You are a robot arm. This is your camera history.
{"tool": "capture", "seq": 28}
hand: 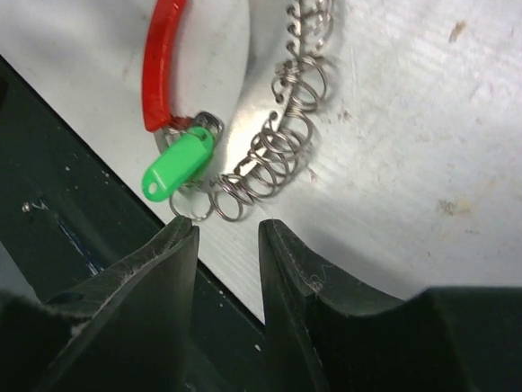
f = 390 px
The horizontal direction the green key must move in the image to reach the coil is right.
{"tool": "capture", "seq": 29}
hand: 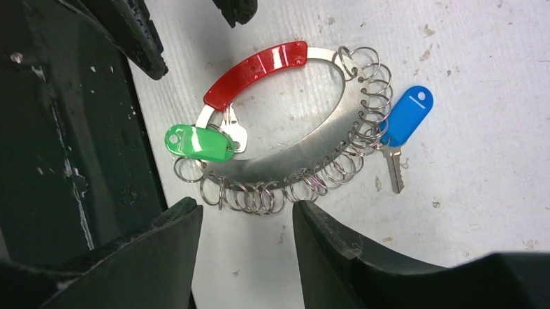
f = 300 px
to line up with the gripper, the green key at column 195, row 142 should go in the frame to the right.
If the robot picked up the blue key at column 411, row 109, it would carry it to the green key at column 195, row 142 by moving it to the left in the frame.
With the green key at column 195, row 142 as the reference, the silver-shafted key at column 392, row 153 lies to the right in the picture.
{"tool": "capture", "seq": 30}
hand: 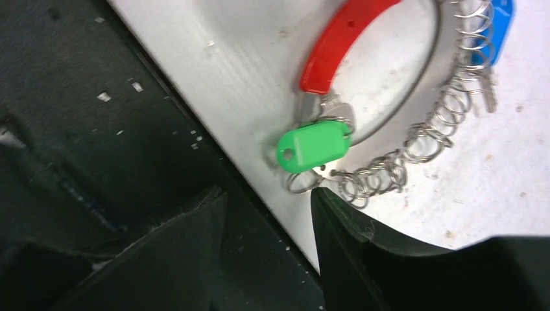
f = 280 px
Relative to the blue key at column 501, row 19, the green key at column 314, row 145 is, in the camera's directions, 5.0 in to the left, 3.3 in down and 1.4 in back.
